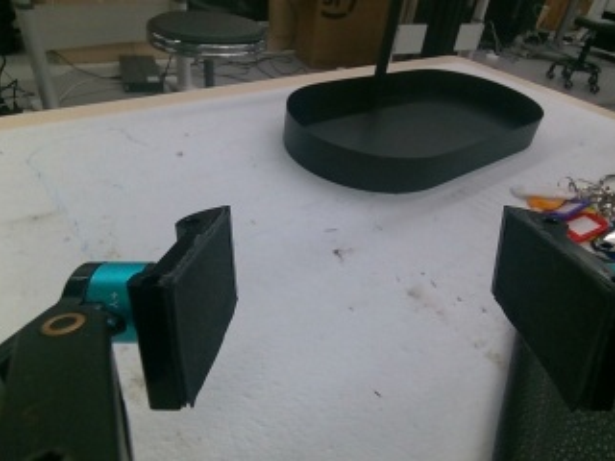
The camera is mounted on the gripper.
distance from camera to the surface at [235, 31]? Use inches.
43.1 in

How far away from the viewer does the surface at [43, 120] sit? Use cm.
35.4 cm

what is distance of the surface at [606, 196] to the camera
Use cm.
32.6 cm

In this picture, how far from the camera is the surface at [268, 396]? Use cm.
17.1 cm

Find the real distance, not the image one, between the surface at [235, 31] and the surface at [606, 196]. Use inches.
39.8 in

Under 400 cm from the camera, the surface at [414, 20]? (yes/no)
Yes

